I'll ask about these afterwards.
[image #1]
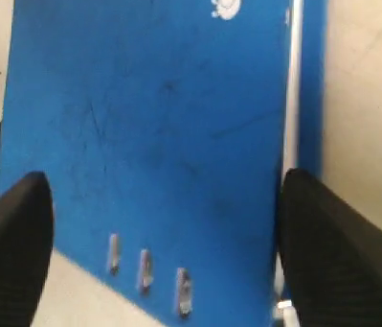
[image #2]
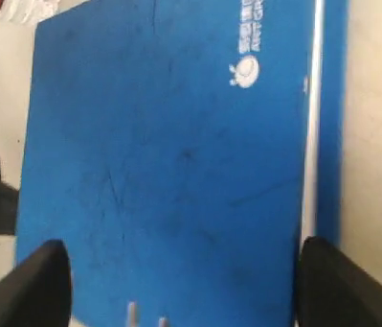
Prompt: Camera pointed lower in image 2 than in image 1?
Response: no

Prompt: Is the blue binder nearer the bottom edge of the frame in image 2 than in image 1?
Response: yes

